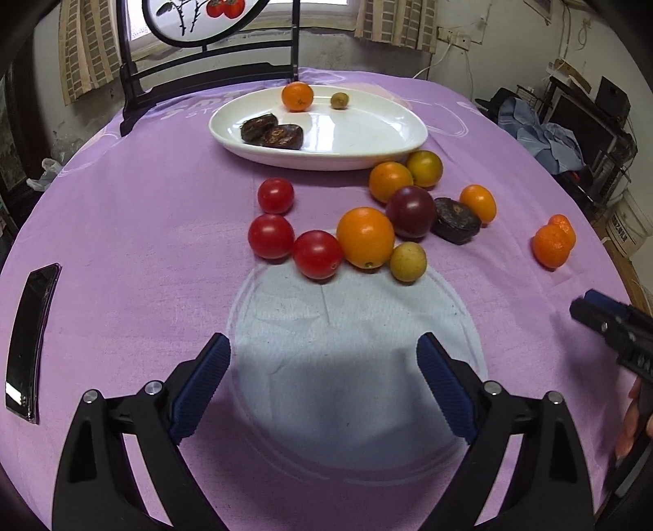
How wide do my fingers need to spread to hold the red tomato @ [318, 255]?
2.9cm
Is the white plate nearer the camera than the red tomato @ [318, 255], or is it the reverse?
the red tomato
